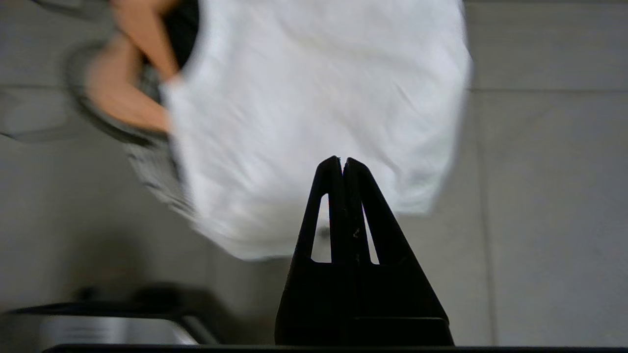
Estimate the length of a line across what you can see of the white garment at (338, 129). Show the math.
True span ≈ 30.8 cm
Edge pixels: (173, 129), (457, 129)
Apparent span = 457 - 173 = 284 px
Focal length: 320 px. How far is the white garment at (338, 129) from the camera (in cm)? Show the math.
Distance = focal length · true span / apparent span = 320 · 30.8 / 284 = 34.7 cm
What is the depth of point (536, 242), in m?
0.676
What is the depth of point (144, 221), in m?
0.696
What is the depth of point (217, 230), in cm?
34.6
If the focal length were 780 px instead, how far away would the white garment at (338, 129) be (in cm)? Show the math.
Distance = focal length · true span / apparent span = 780 · 30.8 / 284 = 84.6 cm
